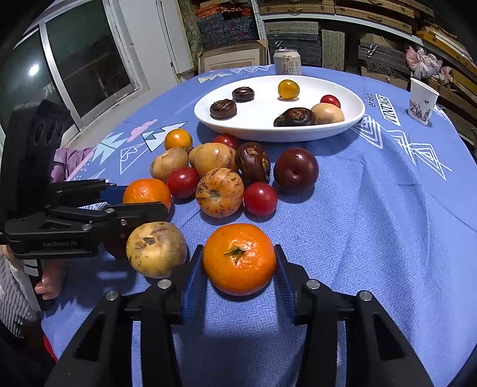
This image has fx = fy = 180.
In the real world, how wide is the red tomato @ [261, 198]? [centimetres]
Around 2.8 cm
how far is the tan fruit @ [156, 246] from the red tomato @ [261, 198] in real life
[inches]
Around 3.3 in
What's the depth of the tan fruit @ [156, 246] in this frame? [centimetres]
Around 11.2 cm
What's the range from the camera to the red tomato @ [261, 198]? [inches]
Around 5.5 in
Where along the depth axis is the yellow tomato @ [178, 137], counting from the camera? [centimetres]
Around 21.0 cm
